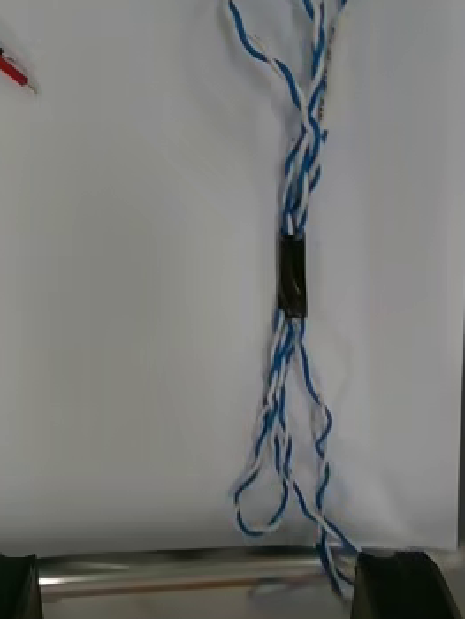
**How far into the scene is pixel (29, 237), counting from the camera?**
roughly 152 mm

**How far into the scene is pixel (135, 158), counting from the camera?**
roughly 143 mm

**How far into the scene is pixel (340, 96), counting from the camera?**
roughly 138 mm

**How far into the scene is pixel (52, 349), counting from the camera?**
roughly 167 mm

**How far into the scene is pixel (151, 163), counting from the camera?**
roughly 144 mm

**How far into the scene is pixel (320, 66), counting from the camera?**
roughly 135 mm

